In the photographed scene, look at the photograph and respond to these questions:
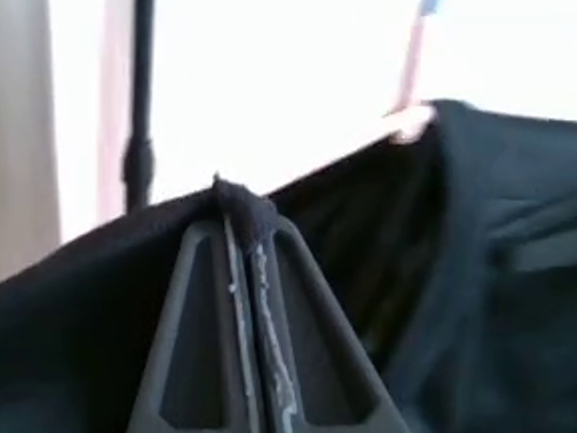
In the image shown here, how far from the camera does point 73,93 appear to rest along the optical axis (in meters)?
0.78

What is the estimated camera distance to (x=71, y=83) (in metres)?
0.78

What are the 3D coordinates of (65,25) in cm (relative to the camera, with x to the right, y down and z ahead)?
(-25.0, -21.4, 71.3)

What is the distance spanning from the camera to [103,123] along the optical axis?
2.918 feet

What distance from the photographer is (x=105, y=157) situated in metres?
0.93

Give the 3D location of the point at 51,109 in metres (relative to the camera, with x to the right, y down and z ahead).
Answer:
(-0.285, -0.129, 0.758)

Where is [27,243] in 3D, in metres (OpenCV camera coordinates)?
(-0.372, 0.037, 0.885)

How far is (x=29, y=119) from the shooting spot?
752mm

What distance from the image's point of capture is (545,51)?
1388mm

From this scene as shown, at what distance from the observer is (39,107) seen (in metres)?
0.75

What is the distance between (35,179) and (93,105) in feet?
0.41

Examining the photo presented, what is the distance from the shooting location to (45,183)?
0.83 meters

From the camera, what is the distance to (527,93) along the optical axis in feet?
4.74
